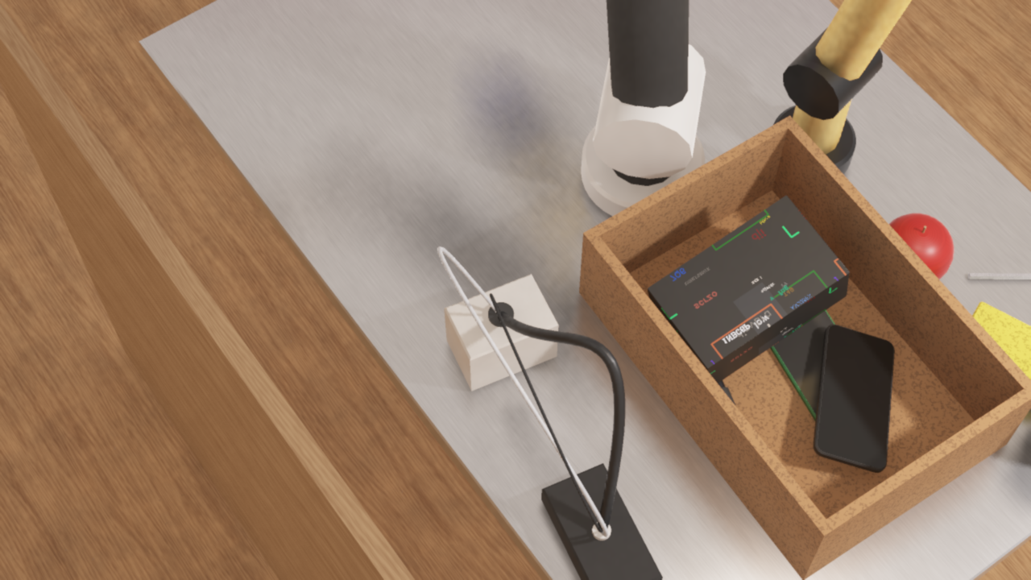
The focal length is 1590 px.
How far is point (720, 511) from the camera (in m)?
1.55
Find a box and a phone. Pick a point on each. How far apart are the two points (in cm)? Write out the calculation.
Box: pixel (751, 288), depth ≈ 155.8 cm
Phone: pixel (855, 399), depth ≈ 158.6 cm
Difference across the image ≈ 15.4 cm
Depth difference = 158.6 - 155.8 = 2.8 cm
Total distance = √(difference across the image² + depth difference²) = √(15.4² + 2.8²) = 15.7 cm
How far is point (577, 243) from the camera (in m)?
1.71
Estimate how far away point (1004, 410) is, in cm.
147.7
